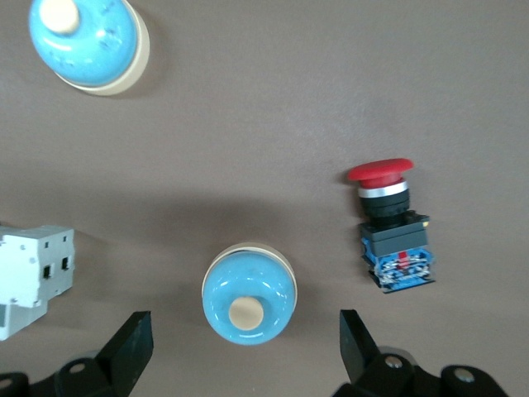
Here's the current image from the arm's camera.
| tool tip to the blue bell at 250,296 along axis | 0.022 meters |
